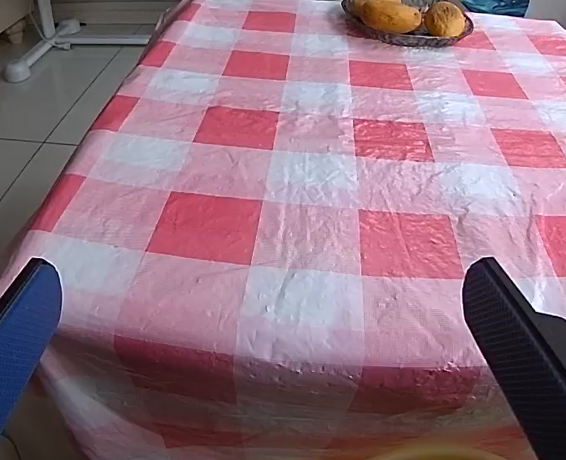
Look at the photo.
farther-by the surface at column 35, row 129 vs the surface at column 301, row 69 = 0.67 meters
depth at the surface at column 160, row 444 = 0.33 meters
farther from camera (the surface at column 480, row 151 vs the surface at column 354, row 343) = The surface at column 480, row 151
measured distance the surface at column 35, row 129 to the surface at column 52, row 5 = 0.72 meters
